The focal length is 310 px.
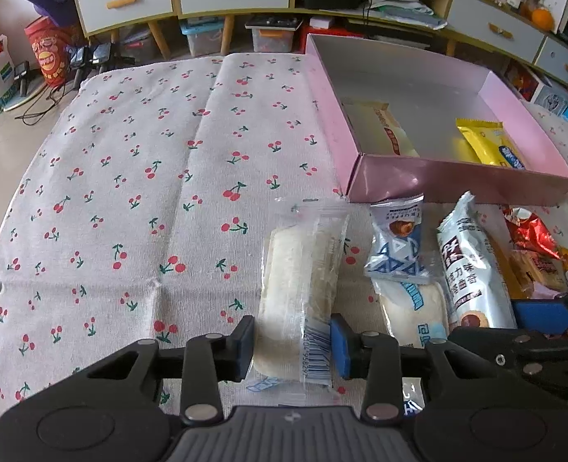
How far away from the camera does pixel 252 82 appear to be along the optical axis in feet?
0.964

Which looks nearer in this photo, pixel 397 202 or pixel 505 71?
pixel 397 202

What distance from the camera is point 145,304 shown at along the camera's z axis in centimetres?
16.5

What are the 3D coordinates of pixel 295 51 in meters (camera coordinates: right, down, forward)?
(0.037, -0.649, 0.983)

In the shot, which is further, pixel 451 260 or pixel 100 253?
pixel 100 253

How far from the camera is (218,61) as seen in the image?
0.324 m

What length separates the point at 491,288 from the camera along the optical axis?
5.05 inches

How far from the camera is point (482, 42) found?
2.675 ft

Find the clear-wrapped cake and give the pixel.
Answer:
[298,292]

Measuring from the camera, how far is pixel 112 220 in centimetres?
19.8

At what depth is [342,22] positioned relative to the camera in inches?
35.00

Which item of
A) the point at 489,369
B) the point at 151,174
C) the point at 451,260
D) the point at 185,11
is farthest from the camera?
the point at 185,11

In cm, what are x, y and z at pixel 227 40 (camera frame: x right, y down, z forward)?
(-20.2, -68.3, 94.0)

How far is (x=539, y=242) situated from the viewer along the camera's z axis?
0.564 feet

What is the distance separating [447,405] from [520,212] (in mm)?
201

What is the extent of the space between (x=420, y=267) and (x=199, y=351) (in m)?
0.134

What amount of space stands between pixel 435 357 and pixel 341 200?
142 millimetres

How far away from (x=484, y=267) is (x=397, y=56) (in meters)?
0.269
